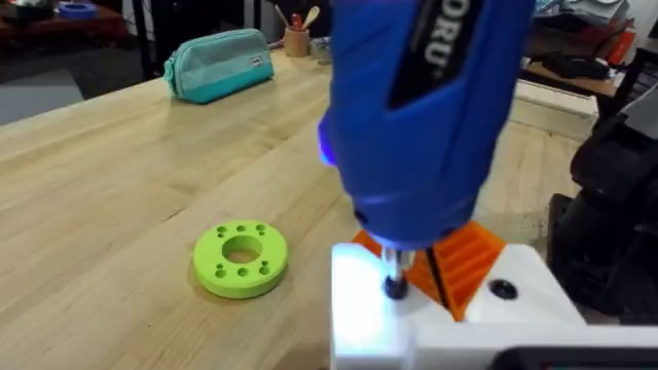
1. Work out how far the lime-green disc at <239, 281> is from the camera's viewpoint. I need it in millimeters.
Close to 322 millimeters.
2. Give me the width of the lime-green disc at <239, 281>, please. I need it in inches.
Approximately 3.3 inches.
